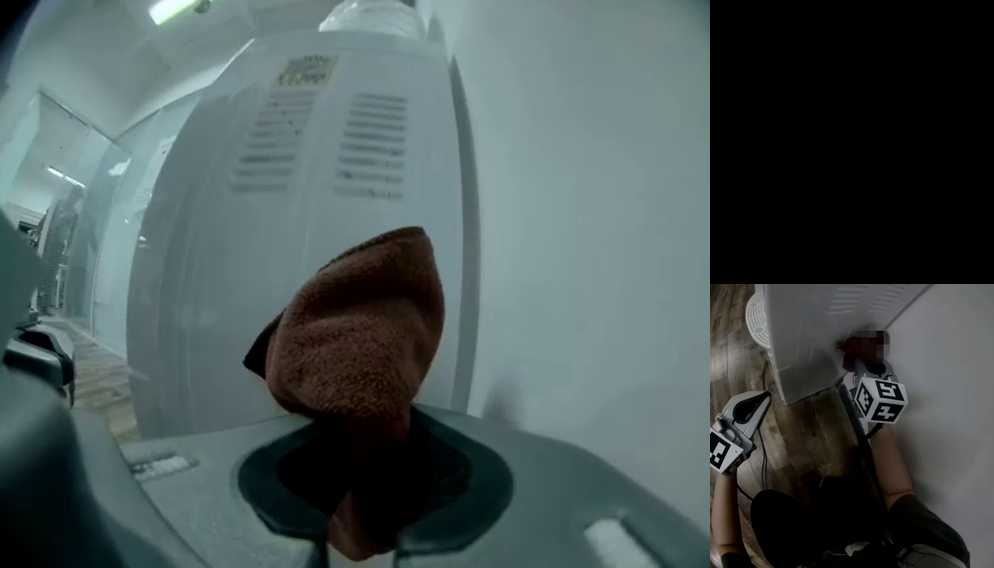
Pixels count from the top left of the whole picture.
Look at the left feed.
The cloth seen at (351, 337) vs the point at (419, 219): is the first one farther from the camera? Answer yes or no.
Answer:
no
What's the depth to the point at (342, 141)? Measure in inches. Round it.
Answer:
5 in
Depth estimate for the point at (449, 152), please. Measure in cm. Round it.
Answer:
13 cm
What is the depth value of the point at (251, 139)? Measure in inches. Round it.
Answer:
5 in
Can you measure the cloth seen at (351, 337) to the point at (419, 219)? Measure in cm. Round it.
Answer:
9 cm
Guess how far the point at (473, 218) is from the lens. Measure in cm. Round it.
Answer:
12 cm
